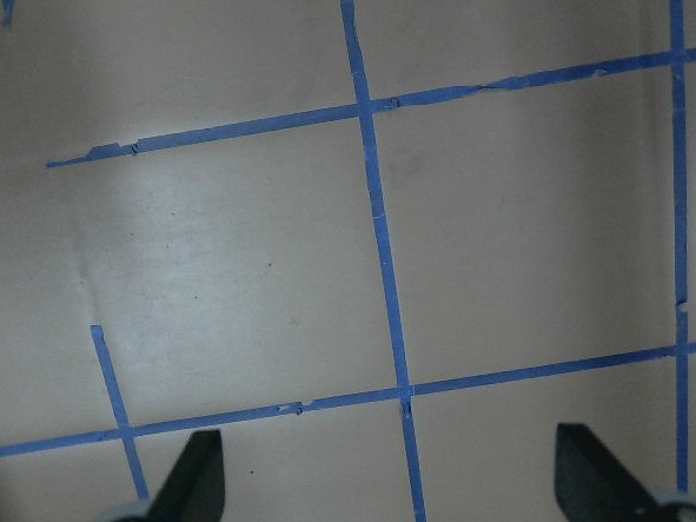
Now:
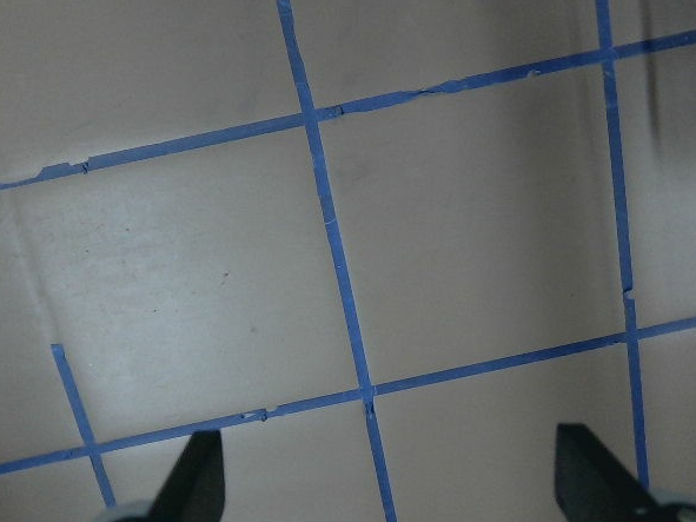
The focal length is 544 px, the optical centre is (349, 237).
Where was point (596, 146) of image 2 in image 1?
[659, 152]
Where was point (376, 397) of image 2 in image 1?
[413, 397]
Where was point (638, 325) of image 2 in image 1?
[690, 339]
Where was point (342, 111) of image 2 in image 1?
[398, 103]
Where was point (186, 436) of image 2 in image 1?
[220, 425]
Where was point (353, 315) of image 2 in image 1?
[396, 313]
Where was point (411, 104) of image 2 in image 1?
[470, 99]
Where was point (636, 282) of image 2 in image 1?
[691, 294]
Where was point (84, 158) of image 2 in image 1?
[133, 140]
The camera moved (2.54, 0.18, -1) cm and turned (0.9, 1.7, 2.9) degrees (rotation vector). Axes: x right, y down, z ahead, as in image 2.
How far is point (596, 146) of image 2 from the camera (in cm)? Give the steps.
Match in image 1: (659, 152)
Lens distortion: small
Without the rotation = (659, 152) rotated by (-0.9, -1.7, -2.9) degrees = (633, 147)
Parallax in x = 633 - 596 = 37 px
Pixels from centre = 633 - 349 = 284 px
Depth = (focal length * move right - pixels from centre * move ahead) / parallax = (544 * 2.54 - 284 * (-1)) / 37 = (1381.76 - (-284)) / 37 = 1665.76 / 37 = 45.0 cm
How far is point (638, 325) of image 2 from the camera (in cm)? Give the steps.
Match in image 1: (690, 339)
Lens distortion: small
Without the rotation = (690, 339) rotated by (-0.9, -1.7, -2.9) degrees = (674, 329)
Parallax in x = 674 - 638 = 36 px
Pixels from centre = 674 - 349 = 325 px
Depth = (focal length * move right - pixels from centre * move ahead) / parallax = (544 * 2.54 - 325 * (-1)) / 36 = (1381.76 - (-325)) / 36 = 1706.76 / 36 = 47.4 cm
